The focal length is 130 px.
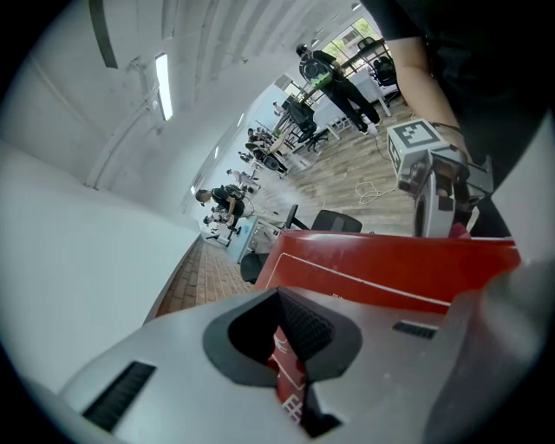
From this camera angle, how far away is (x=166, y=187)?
2.32m

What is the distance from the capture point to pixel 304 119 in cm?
254.6

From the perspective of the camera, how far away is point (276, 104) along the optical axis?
2.85 meters

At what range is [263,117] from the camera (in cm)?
331.4

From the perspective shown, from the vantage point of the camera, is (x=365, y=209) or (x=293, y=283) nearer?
(x=293, y=283)

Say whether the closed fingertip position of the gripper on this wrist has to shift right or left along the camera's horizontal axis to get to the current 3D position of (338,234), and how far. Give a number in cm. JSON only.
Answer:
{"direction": "right", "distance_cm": 4.8}

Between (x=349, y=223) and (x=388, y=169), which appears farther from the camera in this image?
(x=388, y=169)

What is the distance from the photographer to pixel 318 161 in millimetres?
2661

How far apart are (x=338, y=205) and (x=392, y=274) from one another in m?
1.97

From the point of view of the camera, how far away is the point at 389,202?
1.23 m

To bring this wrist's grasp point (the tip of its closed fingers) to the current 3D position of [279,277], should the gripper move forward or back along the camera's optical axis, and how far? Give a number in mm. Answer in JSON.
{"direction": "forward", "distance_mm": 35}

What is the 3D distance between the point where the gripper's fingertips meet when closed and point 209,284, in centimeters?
92.7

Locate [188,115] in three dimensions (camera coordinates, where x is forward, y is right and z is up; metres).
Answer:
(1.734, -1.631, 2.001)

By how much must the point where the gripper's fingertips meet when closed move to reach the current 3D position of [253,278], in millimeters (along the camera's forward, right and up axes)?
(723, -161, -326)

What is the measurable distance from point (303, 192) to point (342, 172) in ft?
2.85

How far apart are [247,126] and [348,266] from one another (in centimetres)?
443.0

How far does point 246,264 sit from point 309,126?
3278mm

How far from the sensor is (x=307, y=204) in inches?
92.70

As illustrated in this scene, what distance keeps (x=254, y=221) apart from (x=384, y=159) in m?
2.20

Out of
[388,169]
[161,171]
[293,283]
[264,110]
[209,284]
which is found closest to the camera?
[293,283]

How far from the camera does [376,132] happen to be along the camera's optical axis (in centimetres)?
170.6

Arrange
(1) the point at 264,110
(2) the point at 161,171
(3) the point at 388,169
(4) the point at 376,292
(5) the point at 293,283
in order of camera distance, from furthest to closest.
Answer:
(1) the point at 264,110 > (2) the point at 161,171 > (3) the point at 388,169 > (5) the point at 293,283 > (4) the point at 376,292

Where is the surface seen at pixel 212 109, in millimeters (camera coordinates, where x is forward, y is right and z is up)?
(1957, -1286, 2276)

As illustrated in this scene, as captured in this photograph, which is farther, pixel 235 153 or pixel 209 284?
pixel 235 153

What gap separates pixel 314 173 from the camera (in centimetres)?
259.8

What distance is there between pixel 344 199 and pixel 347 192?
0.11m

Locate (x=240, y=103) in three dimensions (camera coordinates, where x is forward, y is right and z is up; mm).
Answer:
(2258, -798, 2687)
